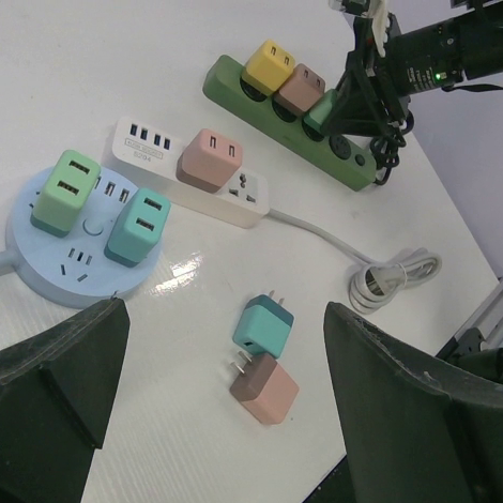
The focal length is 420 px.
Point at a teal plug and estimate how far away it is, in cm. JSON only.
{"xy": [137, 232], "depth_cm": 27.0}
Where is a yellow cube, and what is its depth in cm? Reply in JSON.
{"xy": [270, 66], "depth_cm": 44.1}
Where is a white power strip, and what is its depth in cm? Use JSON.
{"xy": [146, 154], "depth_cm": 35.1}
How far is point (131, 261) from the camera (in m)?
0.299
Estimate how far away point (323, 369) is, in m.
0.414
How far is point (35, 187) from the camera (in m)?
0.290
